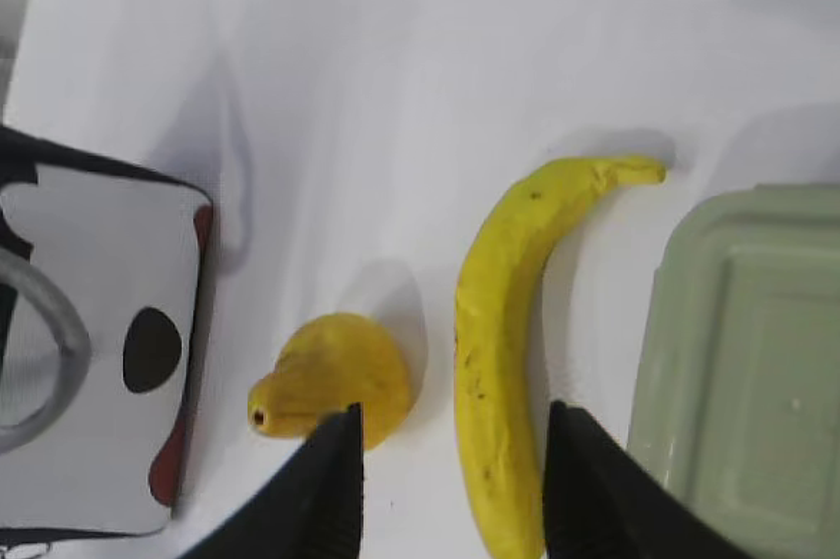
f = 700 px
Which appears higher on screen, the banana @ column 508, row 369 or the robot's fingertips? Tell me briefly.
The banana @ column 508, row 369 is higher in the 2D image.
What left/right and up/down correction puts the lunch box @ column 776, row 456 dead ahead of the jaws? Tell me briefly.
Go 105 mm to the right and 63 mm down.
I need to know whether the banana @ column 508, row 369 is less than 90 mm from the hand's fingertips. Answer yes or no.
No
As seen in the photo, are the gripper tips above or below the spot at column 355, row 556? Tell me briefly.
In the photo, the gripper tips are above the spot at column 355, row 556.
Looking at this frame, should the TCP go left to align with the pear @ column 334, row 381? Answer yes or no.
Yes
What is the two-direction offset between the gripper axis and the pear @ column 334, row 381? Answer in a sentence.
Move the gripper 53 mm to the left and 102 mm down.
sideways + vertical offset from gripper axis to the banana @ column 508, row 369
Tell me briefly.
You'd move 30 mm to the right and 86 mm down.
